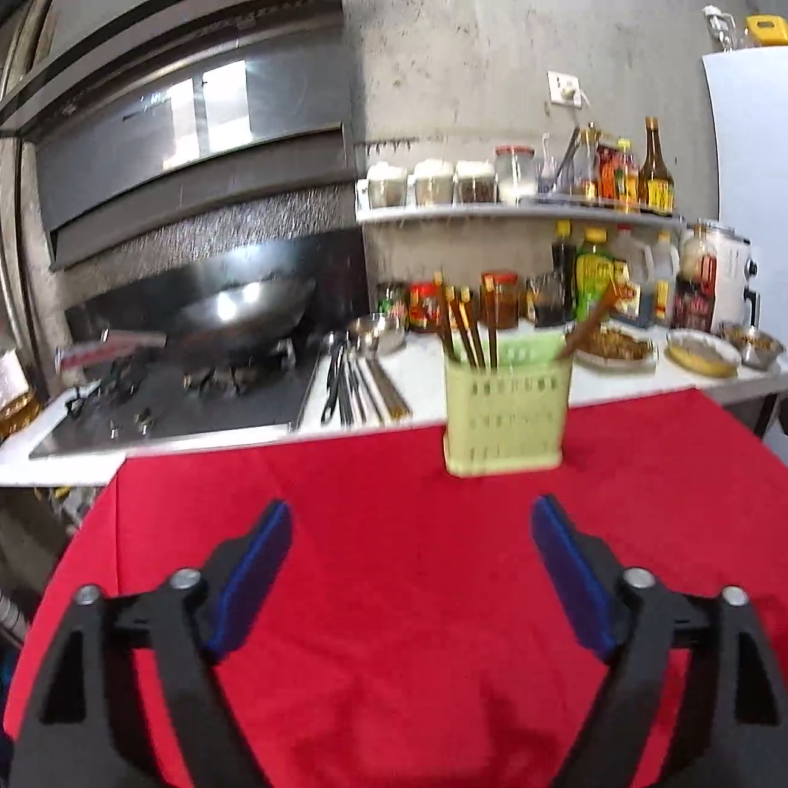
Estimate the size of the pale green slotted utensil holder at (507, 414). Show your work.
Physical span ≈ 15.8 cm
Opposite edges: (508, 339), (508, 473)
Span in pixels = 473 - 339 = 134 px
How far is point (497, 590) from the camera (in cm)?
28.7
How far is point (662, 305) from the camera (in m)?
0.786
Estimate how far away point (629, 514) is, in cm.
33.3
